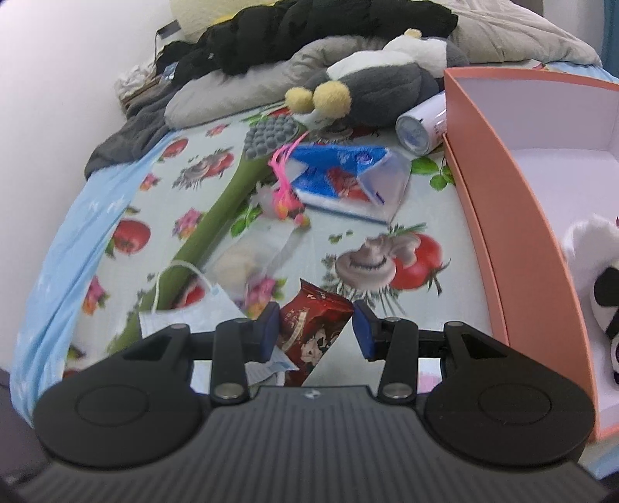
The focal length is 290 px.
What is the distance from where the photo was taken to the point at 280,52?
0.57 meters

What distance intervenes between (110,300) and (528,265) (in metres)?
0.43

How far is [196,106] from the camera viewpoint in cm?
60.1

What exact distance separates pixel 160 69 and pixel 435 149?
1.78 metres

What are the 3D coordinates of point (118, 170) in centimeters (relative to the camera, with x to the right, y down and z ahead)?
(-52.9, -19.4, 63.5)

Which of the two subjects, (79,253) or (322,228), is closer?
(322,228)

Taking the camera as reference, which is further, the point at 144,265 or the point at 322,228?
the point at 144,265

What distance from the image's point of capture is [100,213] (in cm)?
51.3

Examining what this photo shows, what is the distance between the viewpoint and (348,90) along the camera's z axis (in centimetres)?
31.1

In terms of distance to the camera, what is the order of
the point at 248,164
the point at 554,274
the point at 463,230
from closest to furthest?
1. the point at 554,274
2. the point at 463,230
3. the point at 248,164

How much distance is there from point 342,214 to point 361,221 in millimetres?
25

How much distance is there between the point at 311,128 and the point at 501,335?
0.39 meters

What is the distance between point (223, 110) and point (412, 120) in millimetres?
448

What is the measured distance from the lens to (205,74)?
2.308 feet

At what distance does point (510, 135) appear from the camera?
11.23 inches

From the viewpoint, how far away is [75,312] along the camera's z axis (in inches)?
13.03

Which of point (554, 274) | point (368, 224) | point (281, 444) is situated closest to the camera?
point (281, 444)

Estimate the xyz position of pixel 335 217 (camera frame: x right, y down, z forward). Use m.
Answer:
(0.024, -0.027, 0.321)

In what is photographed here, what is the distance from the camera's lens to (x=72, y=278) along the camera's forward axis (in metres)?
0.39

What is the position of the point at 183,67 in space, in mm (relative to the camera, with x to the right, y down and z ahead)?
(-436, -584, 766)

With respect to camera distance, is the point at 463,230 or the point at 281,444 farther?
the point at 463,230

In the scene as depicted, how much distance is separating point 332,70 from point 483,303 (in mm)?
377

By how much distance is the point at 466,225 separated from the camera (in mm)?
265
